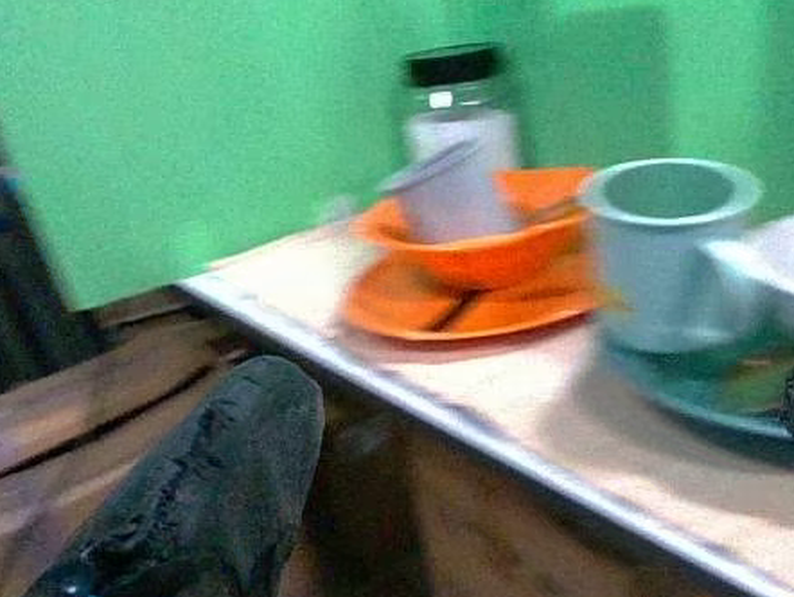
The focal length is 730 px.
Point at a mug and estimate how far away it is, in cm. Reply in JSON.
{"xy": [669, 301], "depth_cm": 33.7}
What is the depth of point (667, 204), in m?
0.377
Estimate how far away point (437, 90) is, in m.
0.657
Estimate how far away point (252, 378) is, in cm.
8.8
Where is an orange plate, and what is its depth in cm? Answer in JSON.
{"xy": [396, 301], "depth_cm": 50.2}
